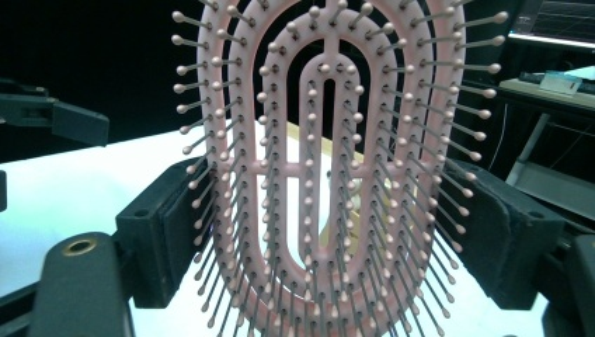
With the spot at x=258, y=282 set to zero depth, the spot at x=72, y=229 sits at 22 centimetres.
The spot at x=274, y=291 is at a depth of 9 centimetres.
The photo places the spot at x=222, y=139 at a depth of 8 centimetres.
The spot at x=267, y=89 appears at a camera distance of 8 centimetres.
Given the spot at x=526, y=193 and the spot at x=421, y=54, the farther one from the lens is the spot at x=526, y=193.
